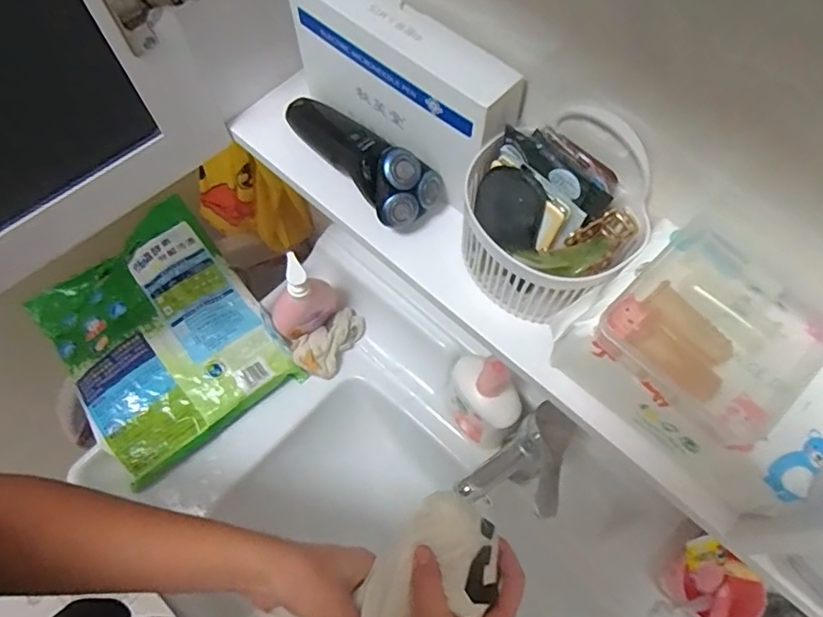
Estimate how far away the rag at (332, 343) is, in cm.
76.8
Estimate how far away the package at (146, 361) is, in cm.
75.8
